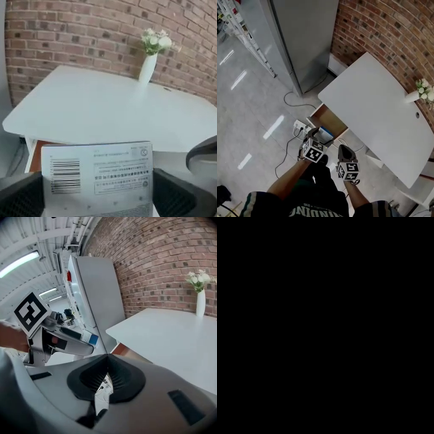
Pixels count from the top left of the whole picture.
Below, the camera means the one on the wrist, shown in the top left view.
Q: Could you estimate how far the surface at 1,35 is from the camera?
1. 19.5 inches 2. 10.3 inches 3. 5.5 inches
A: 1
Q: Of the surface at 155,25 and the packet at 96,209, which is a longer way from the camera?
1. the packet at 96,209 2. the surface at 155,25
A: 2
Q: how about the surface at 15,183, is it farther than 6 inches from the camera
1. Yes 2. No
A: 2
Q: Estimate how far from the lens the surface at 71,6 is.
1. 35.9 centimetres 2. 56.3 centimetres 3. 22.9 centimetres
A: 2
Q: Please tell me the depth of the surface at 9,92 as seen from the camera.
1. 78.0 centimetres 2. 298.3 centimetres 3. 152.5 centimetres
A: 1
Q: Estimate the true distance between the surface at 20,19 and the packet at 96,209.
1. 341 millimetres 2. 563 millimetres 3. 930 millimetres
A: 3
